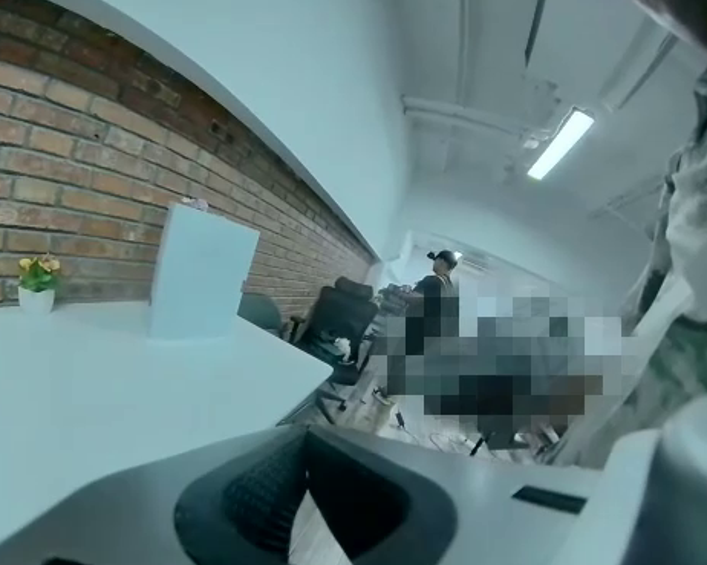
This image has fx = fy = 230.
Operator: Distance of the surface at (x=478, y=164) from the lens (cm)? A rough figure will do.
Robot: 329 cm
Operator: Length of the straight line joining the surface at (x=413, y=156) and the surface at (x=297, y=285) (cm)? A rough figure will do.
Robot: 317 cm
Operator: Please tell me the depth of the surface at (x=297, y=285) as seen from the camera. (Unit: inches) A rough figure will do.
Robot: 65 in
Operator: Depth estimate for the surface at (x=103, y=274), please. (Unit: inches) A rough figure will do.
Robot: 17 in
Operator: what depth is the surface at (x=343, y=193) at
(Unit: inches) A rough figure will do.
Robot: 60 in
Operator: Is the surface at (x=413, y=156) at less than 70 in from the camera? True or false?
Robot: false
